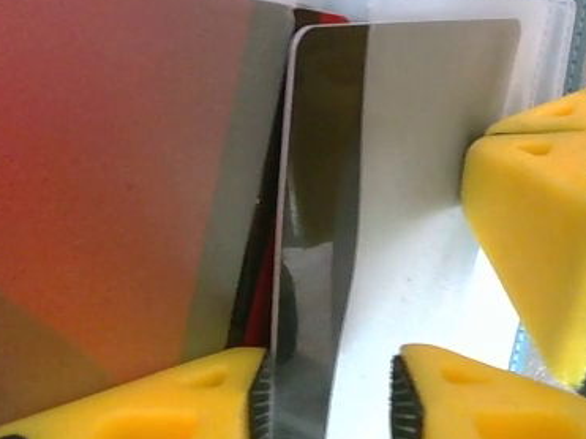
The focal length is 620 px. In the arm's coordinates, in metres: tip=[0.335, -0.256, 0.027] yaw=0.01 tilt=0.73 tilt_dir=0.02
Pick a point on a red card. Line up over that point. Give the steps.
Red card: pixel (48, 157)
Going straight down, the gripper lands at: (309, 352)
Gap right in the image ≈ -0.030 m
Gap up in the image ≈ 0.044 m
Image right, in the arm's axes = (cos(yaw), sin(yaw)) = (cos(0.01), sin(0.01)) = (1.000, 0.010)
Image up, in the arm's axes = (-sin(yaw), cos(yaw)) = (-0.010, 1.000)
Move = gap right × image right + gap up × image up = -0.030 × (1.000, 0.010) + 0.044 × (-0.010, 1.000) = (-0.030, 0.044) m
Target = tip + move = (0.335, -0.256) + (-0.030, 0.044) = (0.305, -0.212) m
Distance to move = √((-0.030)² + 0.044²) = 0.053 m
Already lined up (within 0.02 m)? 0.053 ≥ 0.02, so no
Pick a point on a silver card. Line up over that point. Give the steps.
Silver card: pixel (427, 157)
Going straight down, the gripper lands at: (309, 352)
Gap right in the image ≈ 0.029 m
Gap up in the image ≈ 0.024 m
Image right, in the arm's axes = (cos(yaw), sin(yaw)) = (cos(0.01), sin(0.01)) = (1.000, 0.010)
Image up, in the arm's axes = (-sin(yaw), cos(yaw)) = (-0.010, 1.000)
Move = gap right × image right + gap up × image up = 0.029 × (1.000, 0.010) + 0.024 × (-0.010, 1.000) = (0.029, 0.024) m
Target = tip + move = (0.335, -0.256) + (0.029, 0.024) = (0.364, -0.232) m
Distance to move = √(0.029² + 0.024²) = 0.038 m
Already lined up (within 0.02 m)? 0.038 ≥ 0.02, so no
